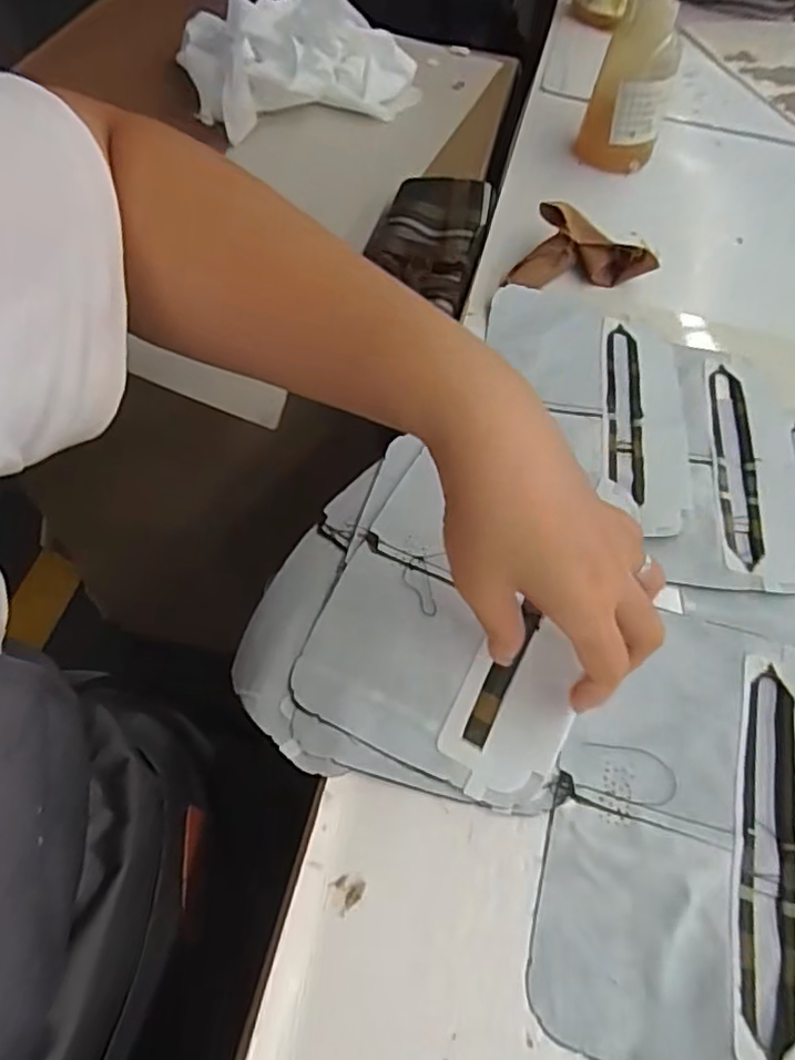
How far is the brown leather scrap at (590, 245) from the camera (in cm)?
49.1
